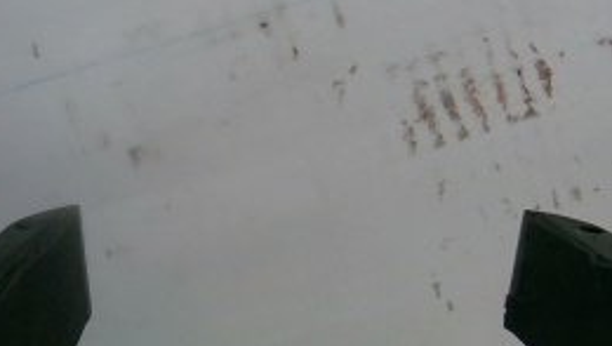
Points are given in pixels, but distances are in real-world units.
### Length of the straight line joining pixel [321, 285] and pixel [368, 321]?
27mm

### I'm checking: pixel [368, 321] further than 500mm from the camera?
no

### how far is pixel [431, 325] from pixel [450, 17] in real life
135mm

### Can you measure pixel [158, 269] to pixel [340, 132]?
96mm

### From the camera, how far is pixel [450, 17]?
230mm

